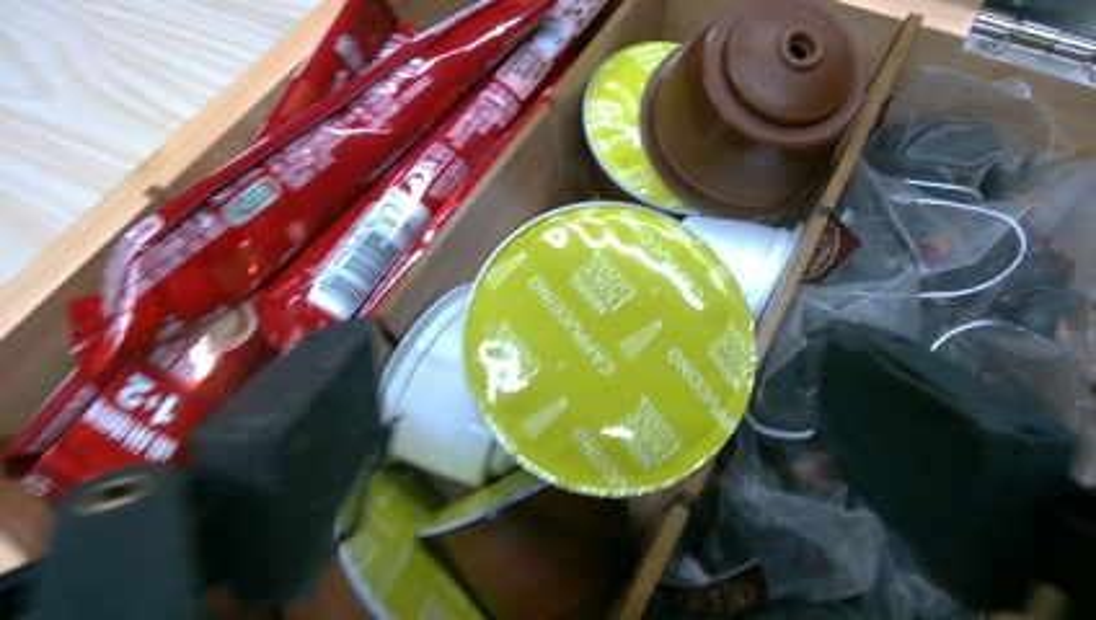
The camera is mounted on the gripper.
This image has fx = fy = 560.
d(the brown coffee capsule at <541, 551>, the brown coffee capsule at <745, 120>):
10cm.
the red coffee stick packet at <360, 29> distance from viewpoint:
15cm.
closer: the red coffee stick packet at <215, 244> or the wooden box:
The red coffee stick packet.
